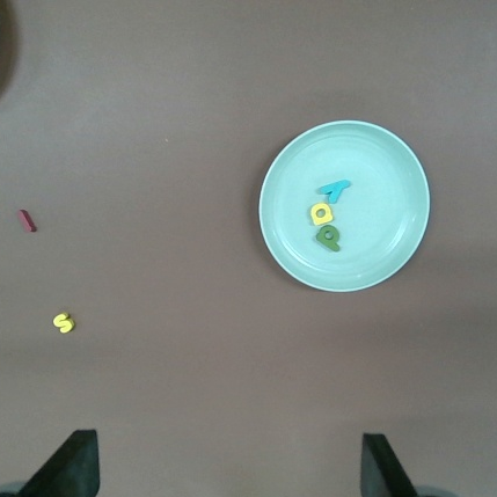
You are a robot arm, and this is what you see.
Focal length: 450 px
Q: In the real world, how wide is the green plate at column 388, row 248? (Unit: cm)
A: 19.9 centimetres
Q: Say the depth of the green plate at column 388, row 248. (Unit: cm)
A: 54.9 centimetres
